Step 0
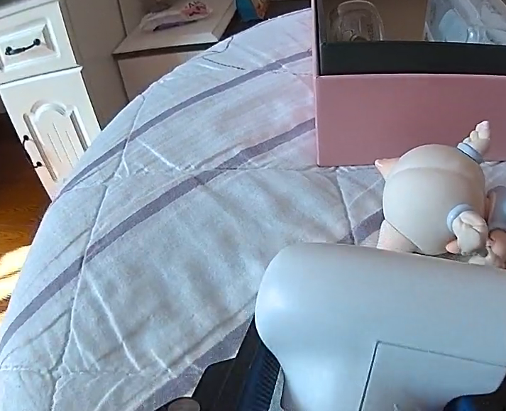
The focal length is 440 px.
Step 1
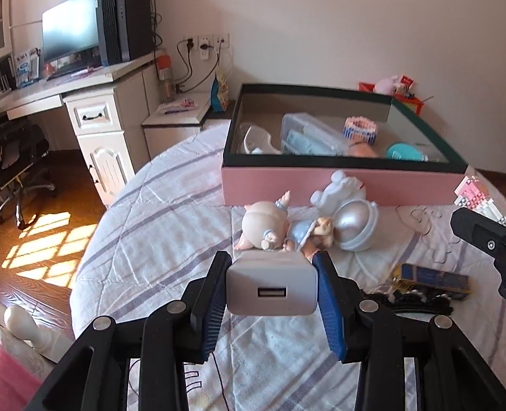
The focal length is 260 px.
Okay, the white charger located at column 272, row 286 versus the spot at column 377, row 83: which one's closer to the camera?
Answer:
In this photo, of the white charger located at column 272, row 286 and the spot at column 377, row 83, the one closer to the camera is the white charger located at column 272, row 286.
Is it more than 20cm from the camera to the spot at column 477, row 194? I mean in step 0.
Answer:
no
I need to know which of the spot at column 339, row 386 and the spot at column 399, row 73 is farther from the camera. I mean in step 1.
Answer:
Of the spot at column 339, row 386 and the spot at column 399, row 73, the one farther from the camera is the spot at column 399, row 73.
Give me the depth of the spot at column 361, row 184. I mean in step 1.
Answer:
From where the picture was taken, the spot at column 361, row 184 is about 21.6cm away.
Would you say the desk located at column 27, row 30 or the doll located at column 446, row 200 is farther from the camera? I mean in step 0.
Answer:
Between the doll located at column 446, row 200 and the desk located at column 27, row 30, the one that lies farther from the camera is the desk.
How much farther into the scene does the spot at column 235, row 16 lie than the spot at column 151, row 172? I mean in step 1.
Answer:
The depth gap between the spot at column 151, row 172 and the farther spot at column 235, row 16 is 75.8cm.
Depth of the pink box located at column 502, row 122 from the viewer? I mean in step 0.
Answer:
The range from the camera to the pink box located at column 502, row 122 is 16.7cm.
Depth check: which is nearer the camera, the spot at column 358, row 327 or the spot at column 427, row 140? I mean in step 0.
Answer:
For the spot at column 358, row 327 versus the spot at column 427, row 140, closer to the camera is the spot at column 358, row 327.
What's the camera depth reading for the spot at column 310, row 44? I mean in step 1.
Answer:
The camera is separated from the spot at column 310, row 44 by 112.8cm.
